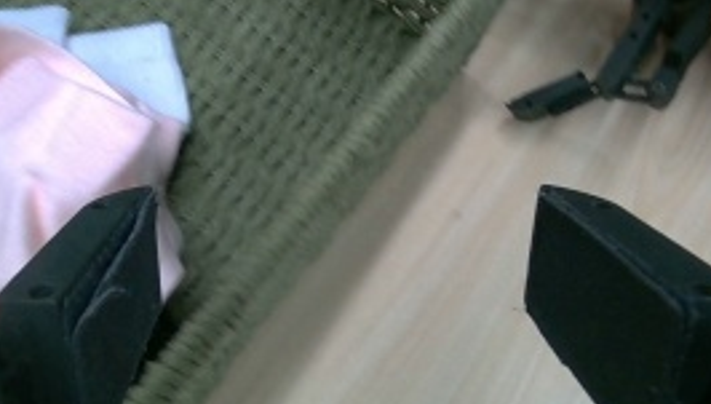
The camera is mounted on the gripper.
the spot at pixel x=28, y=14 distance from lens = 10 inches.
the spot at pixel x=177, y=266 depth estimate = 8 inches.
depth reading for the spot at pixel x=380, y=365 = 10 inches.
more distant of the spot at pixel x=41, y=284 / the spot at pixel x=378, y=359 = The spot at pixel x=378, y=359.
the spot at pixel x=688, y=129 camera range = 14 inches.
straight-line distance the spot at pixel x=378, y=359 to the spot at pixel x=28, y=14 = 9 inches.
